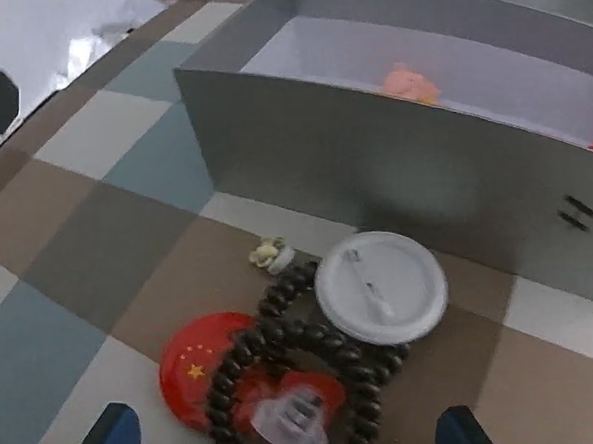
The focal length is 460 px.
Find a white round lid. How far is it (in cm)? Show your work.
Pixel: (379, 285)
Endpoints: (315, 288), (447, 288)
Apparent size = 447 - 315 = 132 px
Actual size: about 4.3 cm
Distance = focal length * actual size / apparent size = 460 * 4.3 / 132 = 15.0 cm
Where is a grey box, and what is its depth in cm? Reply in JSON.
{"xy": [490, 175], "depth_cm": 12.2}
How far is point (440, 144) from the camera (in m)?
0.12
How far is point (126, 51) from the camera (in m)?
0.28
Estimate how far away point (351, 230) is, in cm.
17.3
